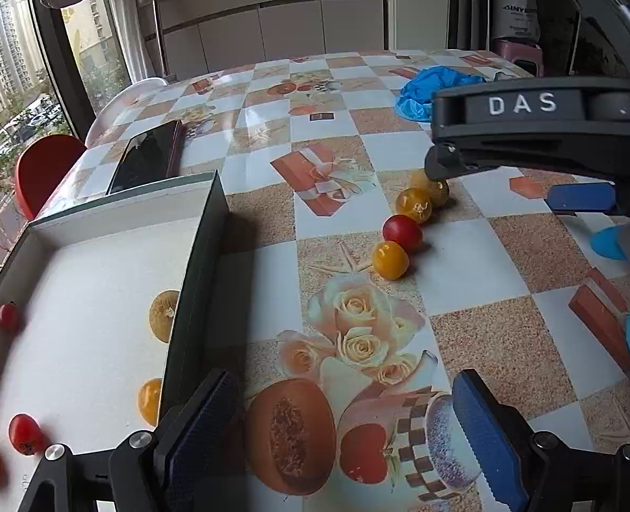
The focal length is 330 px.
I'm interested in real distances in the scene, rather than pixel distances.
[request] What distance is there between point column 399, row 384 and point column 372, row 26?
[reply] about 1659mm
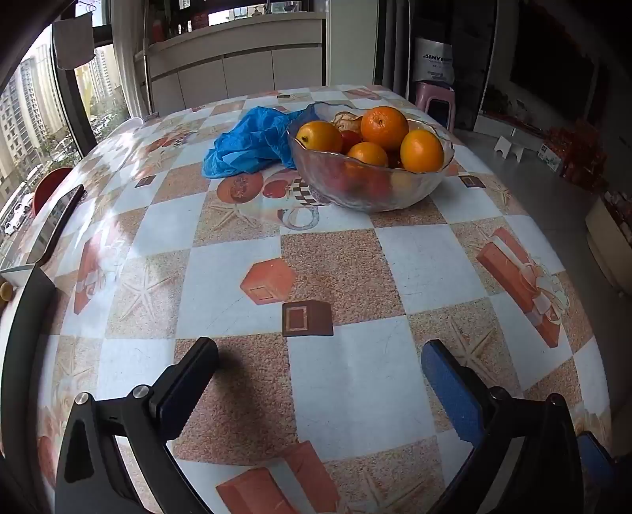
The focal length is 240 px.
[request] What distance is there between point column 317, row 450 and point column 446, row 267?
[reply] about 130mm
